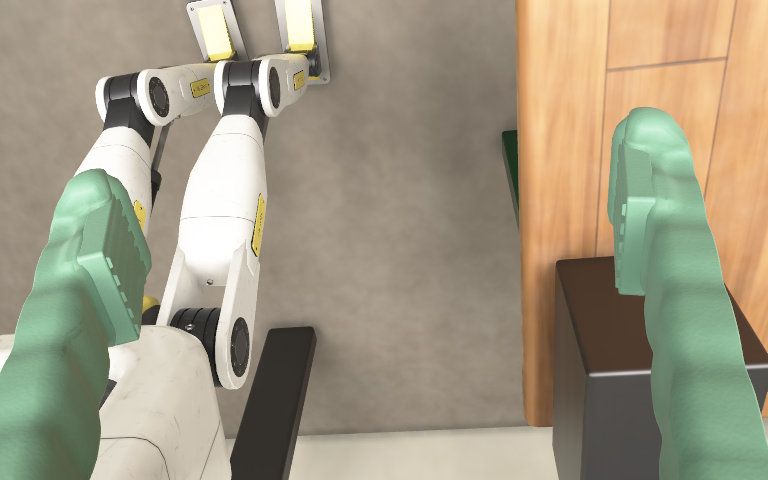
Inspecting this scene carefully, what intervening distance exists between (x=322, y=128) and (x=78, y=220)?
153.6 centimetres

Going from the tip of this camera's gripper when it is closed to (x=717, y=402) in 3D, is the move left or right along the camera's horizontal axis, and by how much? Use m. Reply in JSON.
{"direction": "right", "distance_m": 0.049}

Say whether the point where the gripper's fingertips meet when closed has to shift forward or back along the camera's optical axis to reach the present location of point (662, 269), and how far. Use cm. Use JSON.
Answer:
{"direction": "back", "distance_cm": 5.9}

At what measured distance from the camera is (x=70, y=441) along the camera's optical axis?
0.110 metres

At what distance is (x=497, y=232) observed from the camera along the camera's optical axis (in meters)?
1.811

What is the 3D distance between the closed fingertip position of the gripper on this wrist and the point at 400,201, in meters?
1.599

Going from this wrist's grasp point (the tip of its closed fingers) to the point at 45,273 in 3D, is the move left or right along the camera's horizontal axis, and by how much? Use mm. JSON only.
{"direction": "left", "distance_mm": 68}

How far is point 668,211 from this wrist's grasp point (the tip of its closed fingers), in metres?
0.076

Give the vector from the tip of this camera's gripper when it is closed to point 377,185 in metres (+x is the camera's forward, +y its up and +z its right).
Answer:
(1.572, 0.133, -0.013)

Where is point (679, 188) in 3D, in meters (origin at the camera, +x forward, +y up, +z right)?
(0.136, 0.011, 0.062)

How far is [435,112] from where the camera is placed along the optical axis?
162.3 cm

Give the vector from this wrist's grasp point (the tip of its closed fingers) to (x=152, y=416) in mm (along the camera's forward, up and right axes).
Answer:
(337, -152, -178)

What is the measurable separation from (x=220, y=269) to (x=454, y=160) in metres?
0.938

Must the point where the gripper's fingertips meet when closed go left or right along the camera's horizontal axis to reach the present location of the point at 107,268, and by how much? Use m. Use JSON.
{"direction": "left", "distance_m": 0.056}

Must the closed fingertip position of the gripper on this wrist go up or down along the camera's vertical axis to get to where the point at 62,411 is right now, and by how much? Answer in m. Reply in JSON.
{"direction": "down", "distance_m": 0.042}

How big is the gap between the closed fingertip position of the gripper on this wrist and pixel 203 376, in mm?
488

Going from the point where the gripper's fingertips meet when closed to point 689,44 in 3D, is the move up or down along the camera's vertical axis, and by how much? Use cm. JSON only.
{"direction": "up", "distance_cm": 18.6}

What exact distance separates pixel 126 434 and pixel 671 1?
2.057ft

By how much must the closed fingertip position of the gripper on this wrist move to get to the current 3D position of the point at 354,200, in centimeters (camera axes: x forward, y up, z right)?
(160.2, 9.5, -7.6)

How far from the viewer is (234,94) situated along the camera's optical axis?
1.021m
